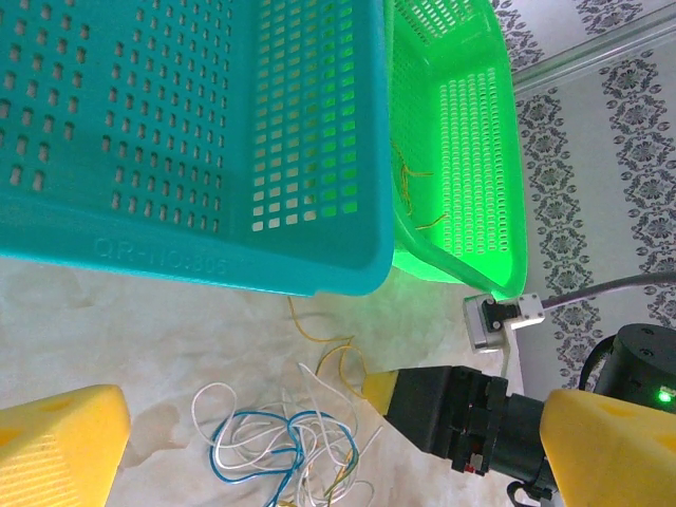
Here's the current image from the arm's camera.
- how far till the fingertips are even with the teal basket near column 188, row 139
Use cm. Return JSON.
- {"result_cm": 19.8}
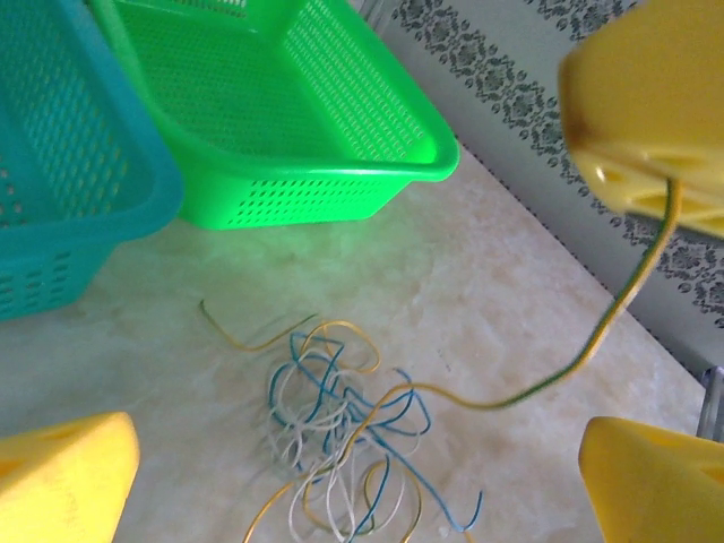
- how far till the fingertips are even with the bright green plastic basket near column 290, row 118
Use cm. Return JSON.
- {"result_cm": 41.6}
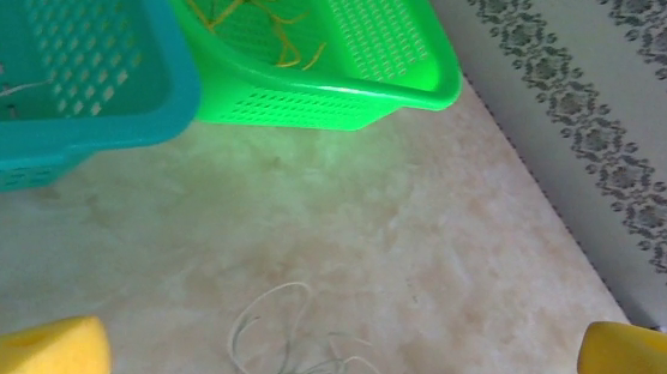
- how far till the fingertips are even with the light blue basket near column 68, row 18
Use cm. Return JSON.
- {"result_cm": 18.9}
